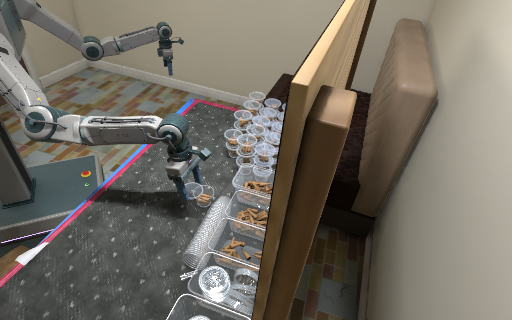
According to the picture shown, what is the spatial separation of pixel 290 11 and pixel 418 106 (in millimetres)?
1430

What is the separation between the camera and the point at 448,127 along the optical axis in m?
1.06

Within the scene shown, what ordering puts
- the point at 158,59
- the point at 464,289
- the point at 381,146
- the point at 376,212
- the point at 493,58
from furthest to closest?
the point at 158,59, the point at 376,212, the point at 381,146, the point at 493,58, the point at 464,289

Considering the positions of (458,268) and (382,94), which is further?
(382,94)

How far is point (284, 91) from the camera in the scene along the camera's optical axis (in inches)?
91.50

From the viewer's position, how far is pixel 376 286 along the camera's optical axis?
136.4 cm

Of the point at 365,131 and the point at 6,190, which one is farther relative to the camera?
the point at 365,131

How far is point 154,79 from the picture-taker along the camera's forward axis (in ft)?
10.18

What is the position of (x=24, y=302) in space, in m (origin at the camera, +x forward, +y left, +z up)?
(0.731, 0.548, -0.337)

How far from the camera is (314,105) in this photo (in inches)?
5.92

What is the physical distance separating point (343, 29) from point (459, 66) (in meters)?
1.17

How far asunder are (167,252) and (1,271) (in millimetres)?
658

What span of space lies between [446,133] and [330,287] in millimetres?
945

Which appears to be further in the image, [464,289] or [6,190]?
[6,190]

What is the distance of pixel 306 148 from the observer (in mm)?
151

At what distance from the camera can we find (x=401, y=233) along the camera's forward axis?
123.1 centimetres

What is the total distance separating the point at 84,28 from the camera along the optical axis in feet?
10.01

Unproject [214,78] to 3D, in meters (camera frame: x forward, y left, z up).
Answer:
(2.866, 0.385, 0.756)

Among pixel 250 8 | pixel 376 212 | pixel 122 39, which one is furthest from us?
pixel 250 8

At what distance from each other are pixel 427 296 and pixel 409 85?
0.79m

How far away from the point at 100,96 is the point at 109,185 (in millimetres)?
2141

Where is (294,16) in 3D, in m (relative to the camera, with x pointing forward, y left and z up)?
(2.308, -0.288, 1.073)

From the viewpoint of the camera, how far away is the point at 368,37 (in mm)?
2217
